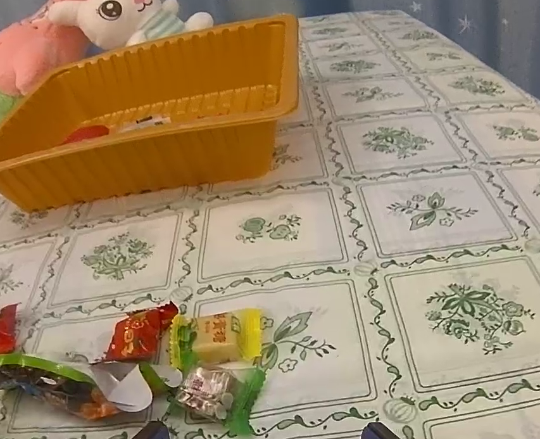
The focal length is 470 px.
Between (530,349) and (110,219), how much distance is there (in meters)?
0.28

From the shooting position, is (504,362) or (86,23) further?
(86,23)

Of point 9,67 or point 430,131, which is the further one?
point 9,67

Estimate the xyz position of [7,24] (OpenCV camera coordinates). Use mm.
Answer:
(-546, -449, 849)

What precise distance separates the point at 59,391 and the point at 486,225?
0.797ft

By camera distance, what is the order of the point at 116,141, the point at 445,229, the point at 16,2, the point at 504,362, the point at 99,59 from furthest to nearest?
the point at 16,2 → the point at 99,59 → the point at 116,141 → the point at 445,229 → the point at 504,362

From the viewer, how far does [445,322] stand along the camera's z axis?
0.21 m

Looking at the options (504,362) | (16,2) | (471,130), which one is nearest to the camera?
(504,362)

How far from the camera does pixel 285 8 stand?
0.71 metres

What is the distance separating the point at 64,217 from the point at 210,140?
138 millimetres

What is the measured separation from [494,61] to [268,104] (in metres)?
0.56

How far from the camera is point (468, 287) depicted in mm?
220

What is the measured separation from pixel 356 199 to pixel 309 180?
3.9 cm

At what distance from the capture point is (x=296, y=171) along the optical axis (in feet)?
1.08

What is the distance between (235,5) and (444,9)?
0.35 m

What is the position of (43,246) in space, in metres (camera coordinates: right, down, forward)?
(-0.164, 0.014, 0.319)

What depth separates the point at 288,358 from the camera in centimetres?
20.6

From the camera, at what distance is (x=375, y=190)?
0.979 feet

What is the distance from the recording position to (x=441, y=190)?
0.29 meters

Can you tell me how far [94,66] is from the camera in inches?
17.85

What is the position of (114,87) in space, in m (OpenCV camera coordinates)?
(-0.159, -0.143, 0.464)

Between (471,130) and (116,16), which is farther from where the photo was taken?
(116,16)

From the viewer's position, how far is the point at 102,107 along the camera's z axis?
47.4cm
